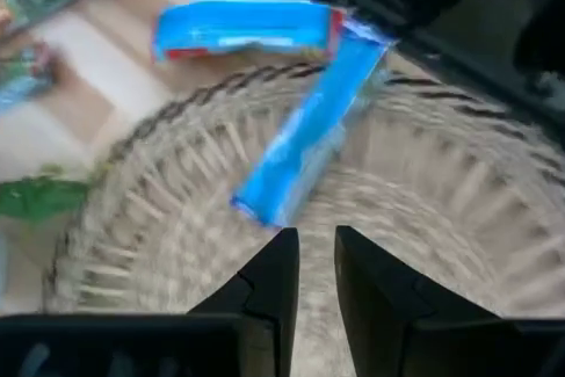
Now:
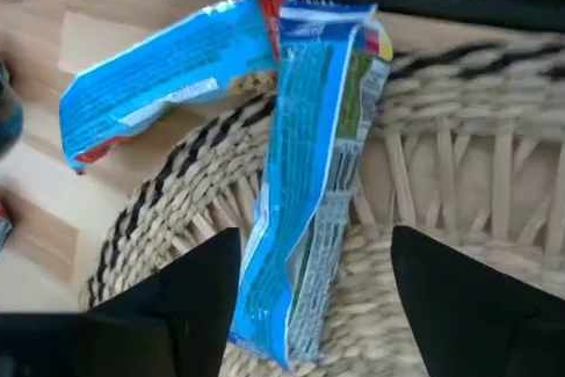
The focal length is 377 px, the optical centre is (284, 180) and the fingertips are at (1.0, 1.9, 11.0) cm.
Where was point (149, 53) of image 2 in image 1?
[256, 8]
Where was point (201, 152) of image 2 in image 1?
[252, 83]
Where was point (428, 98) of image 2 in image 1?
[399, 100]
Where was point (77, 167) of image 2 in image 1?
[156, 58]
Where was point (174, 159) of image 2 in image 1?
[229, 81]
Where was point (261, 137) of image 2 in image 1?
[298, 88]
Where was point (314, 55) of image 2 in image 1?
[356, 53]
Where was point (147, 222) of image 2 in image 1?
[190, 115]
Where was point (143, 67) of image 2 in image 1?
[246, 15]
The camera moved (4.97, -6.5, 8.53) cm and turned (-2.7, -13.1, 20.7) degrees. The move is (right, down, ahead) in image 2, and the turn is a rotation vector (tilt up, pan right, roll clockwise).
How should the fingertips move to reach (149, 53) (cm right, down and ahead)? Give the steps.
In image 1: (256, 8)
Lens distortion: small
Corrected for the turn = (256, 8) rotated by (2.7, 13.1, -20.7) degrees = (278, -6)
Disparity in x = 278 - 149 = 129 px
Pixels from centre = 278 - 284 = -6 px
Depth = (focal length * move right - pixels from centre * move ahead) / disparity = (377 * 4.97 - (-6) * 8.53) / 129 = (1873.69 - (-51.18)) / 129 = 1924.87 / 129 = 14.9 cm
Right of the camera = (x - centre x) * depth / focal length = (149 - 284) * 14.9 / 377 = -5.3 cm
Down from the camera = (y - centre y) * depth / focal length = (53 - 180) * 14.9 / 377 = -5.0 cm
From the fingertips = (right, down, depth) - fingertips = (-5.3, -5.0, 14.9) - (1.0, 1.9, 11.0) = (-6.3, -6.9, 3.9) cm
Is that point where the fingertips would close? no
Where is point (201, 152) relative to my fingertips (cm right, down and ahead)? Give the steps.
In image 1: (252, 83)
Lens distortion: small
Corrected for the turn = (252, 83) rotated by (2.7, 13.1, -20.7) degrees = (301, 67)
Disparity in x = 301 - 201 = 100 px
Pixels from centre = 301 - 284 = 17 px
Depth = (focal length * move right - pixels from centre * move ahead) / disparity = (377 * 4.97 - 17 * 8.53) / 100 = (1873.69 - 145.01) / 100 = 1728.68 / 100 = 17.3 cm
Right of the camera = (x - centre x) * depth / focal length = (201 - 284) * 17.3 / 377 = -3.8 cm
Down from the camera = (y - centre y) * depth / focal length = (152 - 180) * 17.3 / 377 = -1.3 cm
From the fingertips = (right, down, depth) - fingertips = (-3.8, -1.3, 17.3) - (1.0, 1.9, 11.0) = (-4.8, -3.2, 6.3) cm
Is that point where the fingertips would close? no
